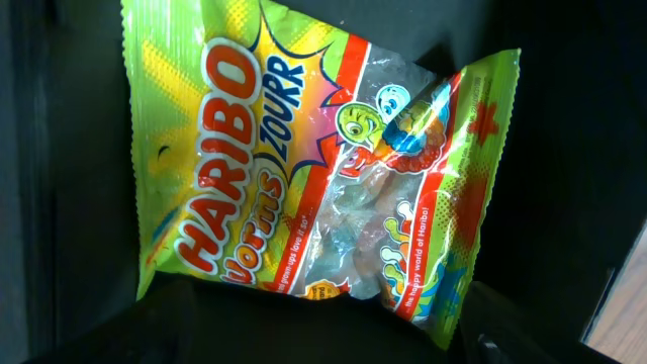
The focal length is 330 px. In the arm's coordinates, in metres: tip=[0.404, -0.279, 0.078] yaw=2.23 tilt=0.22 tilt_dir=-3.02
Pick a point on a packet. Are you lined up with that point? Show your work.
Packet: pixel (315, 177)
Where the gripper would land: (310, 228)
Error right in the picture ≈ 0.003 m
Error up in the picture ≈ 0.025 m
Picture right, in the arm's axes = (cos(yaw), sin(yaw)) = (cos(2.23), sin(2.23)) = (-0.612, 0.790)
Picture up, in the arm's axes = (-sin(yaw), cos(yaw)) = (-0.790, -0.612)
Move = error right × picture right + error up × picture up = 0.003 × (-0.612, 0.790) + 0.025 × (-0.790, -0.612) = (-0.022, -0.013) m
Goal = tip + move = (0.404, -0.279) + (-0.022, -0.013) = (0.382, -0.292) m
Length of the move = √((-0.022)² + (-0.013)²) = 0.026 m
Lined up (within 0.02 m)? 0.026 ≥ 0.02, so no
